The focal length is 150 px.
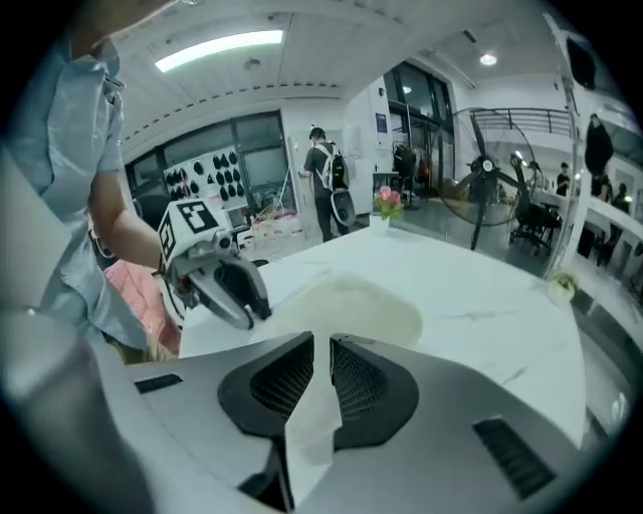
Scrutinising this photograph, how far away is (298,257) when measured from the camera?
432mm

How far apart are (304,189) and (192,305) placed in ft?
8.36

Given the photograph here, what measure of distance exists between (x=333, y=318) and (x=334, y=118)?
11.467ft

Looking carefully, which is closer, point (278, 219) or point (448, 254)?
point (448, 254)

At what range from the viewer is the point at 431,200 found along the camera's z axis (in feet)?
11.84

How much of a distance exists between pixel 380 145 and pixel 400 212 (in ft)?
11.35

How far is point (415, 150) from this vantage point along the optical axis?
3.23 metres

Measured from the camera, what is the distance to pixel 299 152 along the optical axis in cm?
213.0

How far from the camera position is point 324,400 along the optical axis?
0.420 feet

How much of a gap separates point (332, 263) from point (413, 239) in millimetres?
291

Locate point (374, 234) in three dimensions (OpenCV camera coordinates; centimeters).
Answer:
(18.5, -8.9, 52.0)

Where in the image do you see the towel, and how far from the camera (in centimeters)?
[353,302], 25.4 centimeters

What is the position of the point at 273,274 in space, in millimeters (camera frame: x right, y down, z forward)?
(-120, 38, 366)

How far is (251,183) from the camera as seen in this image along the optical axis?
8.717 ft

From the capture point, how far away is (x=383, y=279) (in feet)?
0.98

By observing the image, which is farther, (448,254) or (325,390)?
(448,254)

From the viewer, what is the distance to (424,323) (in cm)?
19.2
